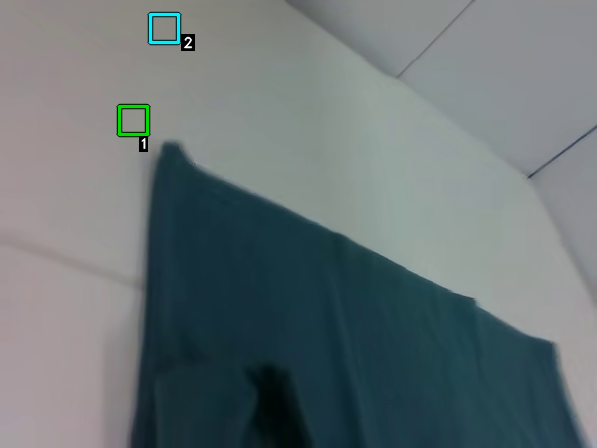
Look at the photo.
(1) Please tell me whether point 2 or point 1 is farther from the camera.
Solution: Point 2 is farther.
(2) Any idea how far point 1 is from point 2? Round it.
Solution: Looks like 15 cm.
